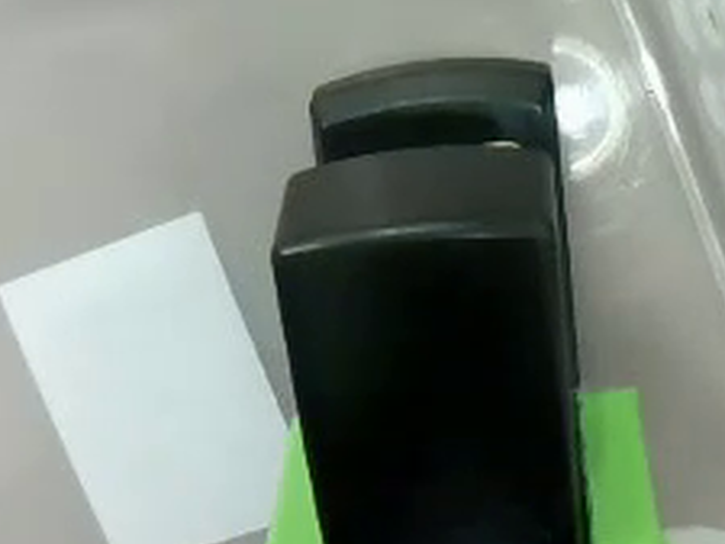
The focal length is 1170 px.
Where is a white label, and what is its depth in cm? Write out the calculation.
Location: (140, 352)
Endpoints: (97, 247), (212, 541)
Size in pixels = sqrt((212 - 97)**2 + (541 - 247)**2) = 316 px
Physical size ~ 5.0 cm
Depth = focal length * physical size / size in pixels = 1170 * 5.0 / 316 = 18.5 cm
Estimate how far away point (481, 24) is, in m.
0.17
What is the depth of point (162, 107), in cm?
17.1
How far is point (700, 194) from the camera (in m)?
0.17
